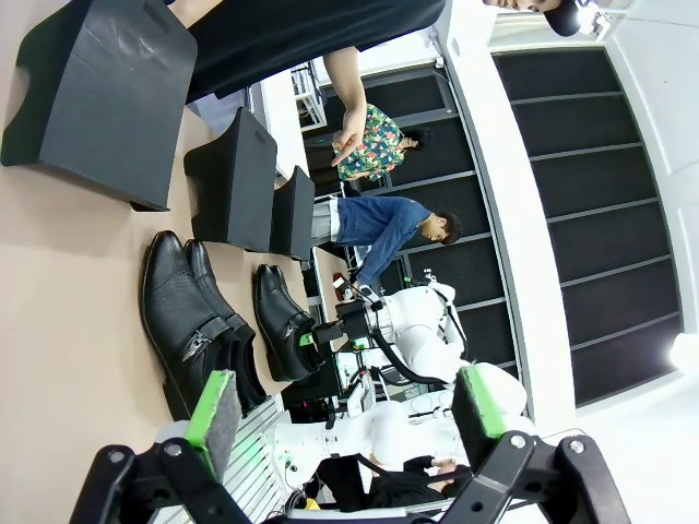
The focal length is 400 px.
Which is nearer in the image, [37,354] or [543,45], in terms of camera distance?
[37,354]

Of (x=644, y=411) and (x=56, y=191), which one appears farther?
(x=644, y=411)

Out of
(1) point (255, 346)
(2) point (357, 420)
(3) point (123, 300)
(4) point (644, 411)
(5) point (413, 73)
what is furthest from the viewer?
(5) point (413, 73)

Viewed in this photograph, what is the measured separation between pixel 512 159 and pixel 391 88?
2006 millimetres

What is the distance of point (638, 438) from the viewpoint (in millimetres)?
3351

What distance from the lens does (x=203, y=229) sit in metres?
0.633

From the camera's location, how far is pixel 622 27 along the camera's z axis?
3.994 metres

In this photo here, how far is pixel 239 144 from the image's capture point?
0.638 metres

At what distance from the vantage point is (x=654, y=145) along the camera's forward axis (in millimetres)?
4289

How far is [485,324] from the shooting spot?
4807 millimetres

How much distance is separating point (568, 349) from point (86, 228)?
5237mm

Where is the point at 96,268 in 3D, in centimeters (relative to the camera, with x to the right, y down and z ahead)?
(-27.9, 0.0, 37.7)

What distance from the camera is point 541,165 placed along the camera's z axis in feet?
15.538

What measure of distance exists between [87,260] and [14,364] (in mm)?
154

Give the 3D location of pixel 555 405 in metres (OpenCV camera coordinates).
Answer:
(2.648, 1.763, 4.403)

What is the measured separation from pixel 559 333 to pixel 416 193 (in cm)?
259.4

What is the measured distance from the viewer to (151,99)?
386 millimetres

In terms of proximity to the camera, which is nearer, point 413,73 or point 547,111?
point 547,111

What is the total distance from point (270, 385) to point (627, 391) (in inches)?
218.98

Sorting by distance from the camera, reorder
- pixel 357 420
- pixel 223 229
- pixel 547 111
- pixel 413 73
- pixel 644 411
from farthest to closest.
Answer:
pixel 413 73 > pixel 547 111 > pixel 644 411 > pixel 357 420 > pixel 223 229

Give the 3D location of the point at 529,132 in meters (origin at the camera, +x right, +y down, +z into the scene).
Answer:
(2.448, -1.841, 4.793)

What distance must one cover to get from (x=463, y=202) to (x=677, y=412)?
3953 mm

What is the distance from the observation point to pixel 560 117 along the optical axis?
475.3cm
